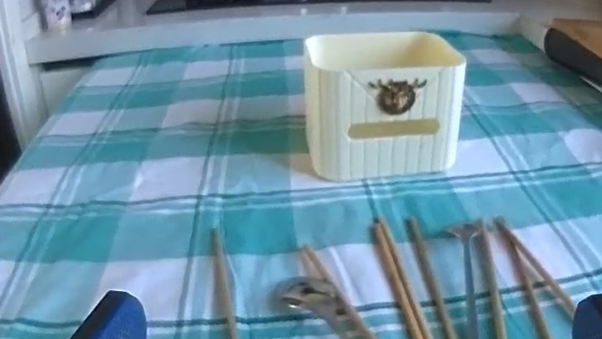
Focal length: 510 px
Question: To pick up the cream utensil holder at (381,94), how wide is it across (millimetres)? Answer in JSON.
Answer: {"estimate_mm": 162}

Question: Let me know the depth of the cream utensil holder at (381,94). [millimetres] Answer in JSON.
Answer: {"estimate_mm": 504}

